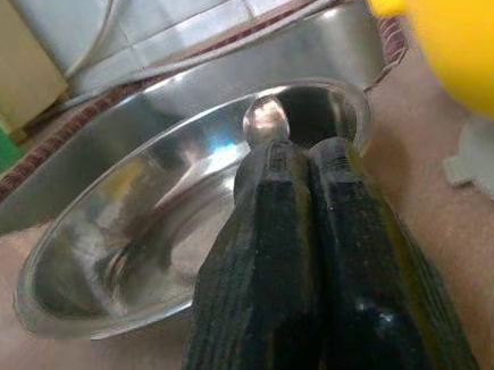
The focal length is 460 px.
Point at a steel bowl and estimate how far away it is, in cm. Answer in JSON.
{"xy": [115, 265], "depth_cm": 21.2}
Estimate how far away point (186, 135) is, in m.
0.258
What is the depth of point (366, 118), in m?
0.169
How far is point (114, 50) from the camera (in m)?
0.691
